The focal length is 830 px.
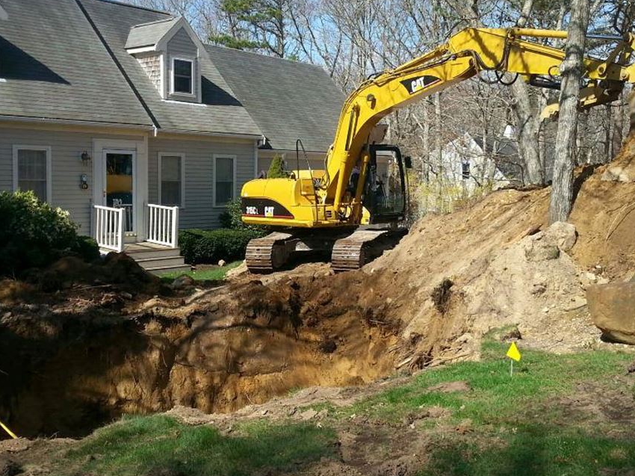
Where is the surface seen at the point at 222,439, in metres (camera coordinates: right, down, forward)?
(-0.85, 1.80, 7.46)

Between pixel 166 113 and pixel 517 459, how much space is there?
1747 cm

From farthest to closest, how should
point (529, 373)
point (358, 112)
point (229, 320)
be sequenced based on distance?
point (358, 112), point (229, 320), point (529, 373)

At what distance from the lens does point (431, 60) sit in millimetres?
14973

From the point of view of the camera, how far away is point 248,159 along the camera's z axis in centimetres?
2416

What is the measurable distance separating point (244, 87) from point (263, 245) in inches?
450

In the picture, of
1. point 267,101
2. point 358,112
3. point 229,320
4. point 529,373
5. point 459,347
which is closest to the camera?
point 529,373

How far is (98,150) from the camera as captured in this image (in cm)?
2004

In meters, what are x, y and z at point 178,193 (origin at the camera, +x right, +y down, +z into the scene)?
(-3.75, -1.21, 22.52)

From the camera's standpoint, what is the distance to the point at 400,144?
37.8 meters

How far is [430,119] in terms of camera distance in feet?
117

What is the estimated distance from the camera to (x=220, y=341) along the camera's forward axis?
1306cm

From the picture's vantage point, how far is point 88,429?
11509 mm

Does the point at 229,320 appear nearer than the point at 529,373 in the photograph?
No

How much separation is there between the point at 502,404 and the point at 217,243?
46.8ft

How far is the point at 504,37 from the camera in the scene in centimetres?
1358

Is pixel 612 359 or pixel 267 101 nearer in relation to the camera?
pixel 612 359

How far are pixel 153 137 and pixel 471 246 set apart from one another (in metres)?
10.7

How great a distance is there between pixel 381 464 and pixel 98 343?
6.76 metres

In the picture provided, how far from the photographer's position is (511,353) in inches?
327

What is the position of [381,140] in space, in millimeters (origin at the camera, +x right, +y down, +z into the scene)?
(1329, -2019, 17184)

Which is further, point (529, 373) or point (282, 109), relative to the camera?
point (282, 109)

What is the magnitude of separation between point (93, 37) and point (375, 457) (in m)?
18.1
